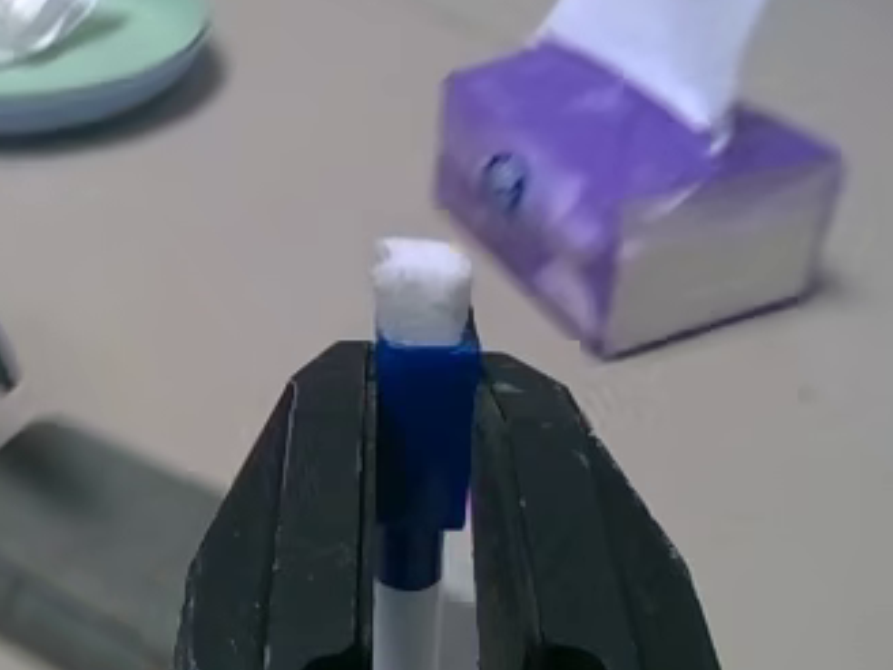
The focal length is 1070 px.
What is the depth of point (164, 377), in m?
0.350
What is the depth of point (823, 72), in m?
0.580
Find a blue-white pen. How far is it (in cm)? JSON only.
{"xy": [423, 349], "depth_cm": 11.6}
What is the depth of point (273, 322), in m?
0.377
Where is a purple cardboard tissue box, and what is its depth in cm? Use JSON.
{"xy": [649, 230], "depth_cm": 34.5}
